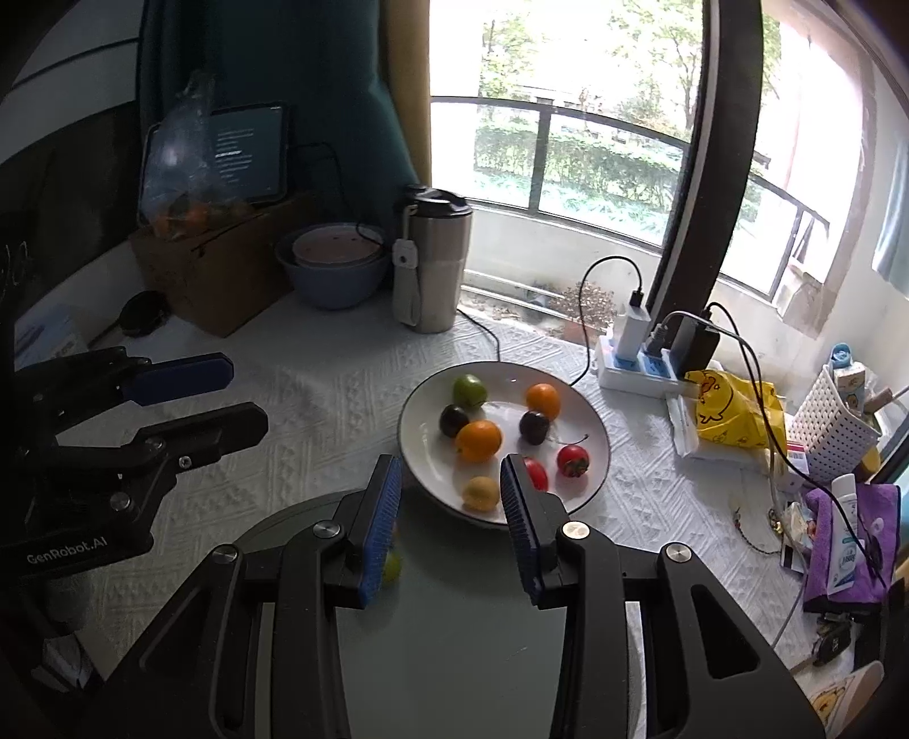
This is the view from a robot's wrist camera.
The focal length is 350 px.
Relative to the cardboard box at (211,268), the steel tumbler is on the right in the image.
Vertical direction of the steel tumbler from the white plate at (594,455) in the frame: up
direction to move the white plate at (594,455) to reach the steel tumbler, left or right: left
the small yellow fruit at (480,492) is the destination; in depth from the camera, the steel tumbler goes closer
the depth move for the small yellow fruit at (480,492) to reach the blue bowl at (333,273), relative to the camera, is farther
